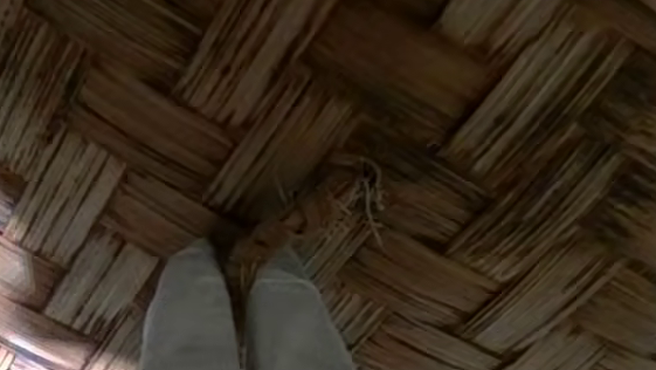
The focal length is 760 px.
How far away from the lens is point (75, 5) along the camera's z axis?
109 mm

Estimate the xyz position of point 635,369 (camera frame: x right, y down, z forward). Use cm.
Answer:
(5.6, 3.5, 15.0)

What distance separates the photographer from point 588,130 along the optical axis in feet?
0.41

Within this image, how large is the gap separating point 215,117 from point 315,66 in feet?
0.05

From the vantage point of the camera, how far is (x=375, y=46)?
114 mm

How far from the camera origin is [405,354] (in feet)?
0.47

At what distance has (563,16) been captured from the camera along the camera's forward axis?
0.12 m

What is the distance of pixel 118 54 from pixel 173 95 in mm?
10

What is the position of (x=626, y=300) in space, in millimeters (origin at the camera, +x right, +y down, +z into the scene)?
(50, 20, 141)

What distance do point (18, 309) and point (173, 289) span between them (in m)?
0.04

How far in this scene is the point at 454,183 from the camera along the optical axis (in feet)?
0.41

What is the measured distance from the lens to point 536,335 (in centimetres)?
14.2

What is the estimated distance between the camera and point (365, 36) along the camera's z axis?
113 millimetres

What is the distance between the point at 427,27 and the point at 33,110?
0.197 feet

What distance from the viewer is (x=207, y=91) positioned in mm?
115

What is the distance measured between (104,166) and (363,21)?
1.79 inches

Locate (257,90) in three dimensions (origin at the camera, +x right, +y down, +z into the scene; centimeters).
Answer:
(-1.1, -1.4, 11.5)

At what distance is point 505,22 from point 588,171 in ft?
0.09
